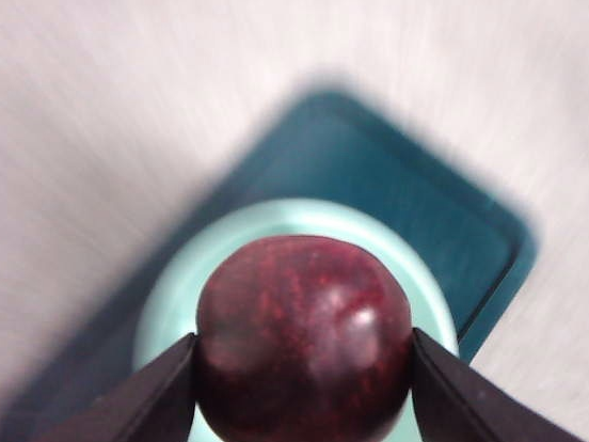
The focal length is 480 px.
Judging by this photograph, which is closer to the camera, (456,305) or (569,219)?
(456,305)

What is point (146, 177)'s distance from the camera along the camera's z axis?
0.279 meters

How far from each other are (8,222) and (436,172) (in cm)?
24.0

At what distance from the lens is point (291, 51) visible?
0.307 metres

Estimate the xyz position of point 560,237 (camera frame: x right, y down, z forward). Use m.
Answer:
(0.150, 0.009, 0.270)

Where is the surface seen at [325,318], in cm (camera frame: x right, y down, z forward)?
(0.6, 2.0, 9.9)

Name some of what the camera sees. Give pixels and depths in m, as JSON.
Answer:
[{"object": "plum", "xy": [303, 349], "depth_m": 0.097}, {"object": "bowl", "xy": [175, 303], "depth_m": 0.200}, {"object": "dark tray", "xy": [383, 175], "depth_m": 0.279}]

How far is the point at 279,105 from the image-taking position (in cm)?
29.4

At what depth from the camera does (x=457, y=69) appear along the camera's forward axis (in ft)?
1.003

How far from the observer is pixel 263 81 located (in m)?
0.300

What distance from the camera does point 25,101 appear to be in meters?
0.293

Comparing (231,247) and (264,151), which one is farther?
(264,151)

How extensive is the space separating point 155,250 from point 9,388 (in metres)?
0.094

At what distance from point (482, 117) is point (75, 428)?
280 mm

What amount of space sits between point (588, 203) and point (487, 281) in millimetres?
81

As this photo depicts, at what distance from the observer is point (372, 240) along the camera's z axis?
8.15 inches

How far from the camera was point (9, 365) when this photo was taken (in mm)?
243

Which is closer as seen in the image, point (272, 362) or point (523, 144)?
point (272, 362)
